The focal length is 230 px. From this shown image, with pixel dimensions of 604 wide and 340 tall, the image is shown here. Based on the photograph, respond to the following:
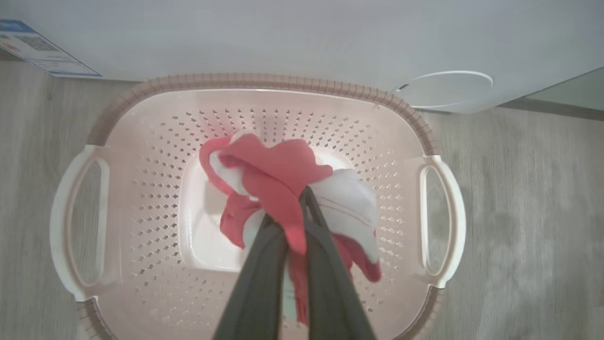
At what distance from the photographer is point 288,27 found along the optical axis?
21.2cm

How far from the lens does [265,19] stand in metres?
0.203

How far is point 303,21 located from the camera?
0.205 m

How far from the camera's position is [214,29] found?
21.6 centimetres

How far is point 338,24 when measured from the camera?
208mm

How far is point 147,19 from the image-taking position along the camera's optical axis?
0.660ft

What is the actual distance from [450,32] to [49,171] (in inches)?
20.38

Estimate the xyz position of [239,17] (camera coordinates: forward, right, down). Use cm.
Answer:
(20.0, -5.5, -14.2)

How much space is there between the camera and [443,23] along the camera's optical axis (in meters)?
0.201

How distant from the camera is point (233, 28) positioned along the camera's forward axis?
0.214m

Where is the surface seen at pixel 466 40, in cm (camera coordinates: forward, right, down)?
(22.3, 16.4, -13.9)

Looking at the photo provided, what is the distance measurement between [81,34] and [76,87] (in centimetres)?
14.6

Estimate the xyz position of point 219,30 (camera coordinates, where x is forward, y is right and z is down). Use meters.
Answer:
(0.217, -0.079, -0.142)

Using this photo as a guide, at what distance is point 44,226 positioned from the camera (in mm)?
300
